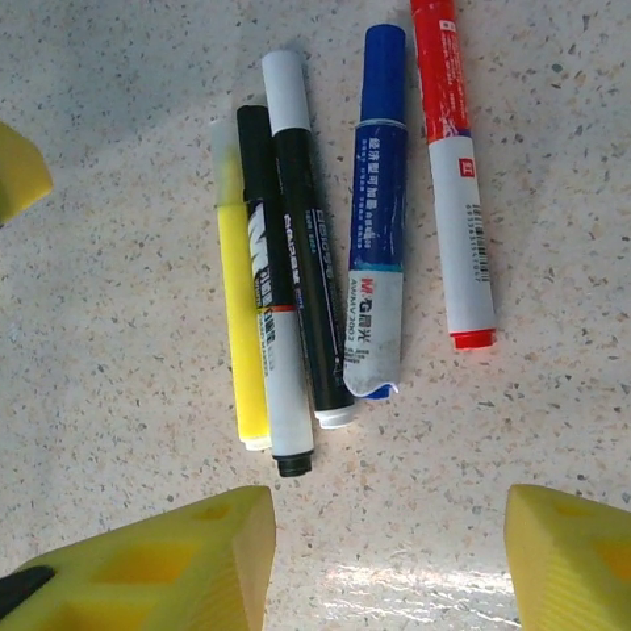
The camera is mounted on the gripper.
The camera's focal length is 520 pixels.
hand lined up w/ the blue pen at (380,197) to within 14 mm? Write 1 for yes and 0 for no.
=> 0
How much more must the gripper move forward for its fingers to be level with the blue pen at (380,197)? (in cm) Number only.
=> 10.6
